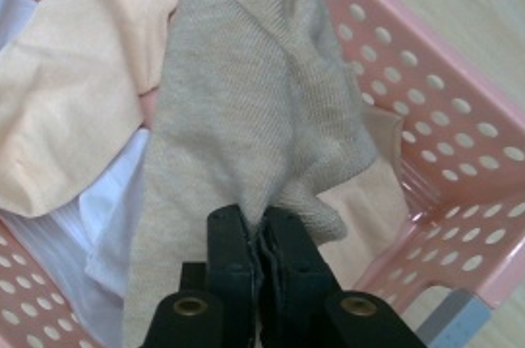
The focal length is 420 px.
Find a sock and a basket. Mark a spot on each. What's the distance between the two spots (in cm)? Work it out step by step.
Sock: pixel (68, 76), depth ≈ 23.0 cm
Basket: pixel (494, 180), depth ≈ 19.8 cm
Gap in the image plane ≈ 22.1 cm
Depth gap = 23.0 - 19.8 = 3.2 cm
Total distance = √(gap in the image plane² + depth gap²) = √(22.1² + 3.2²) = 22.3 cm
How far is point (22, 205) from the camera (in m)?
0.218
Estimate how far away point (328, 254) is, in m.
0.240
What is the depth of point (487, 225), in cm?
18.7
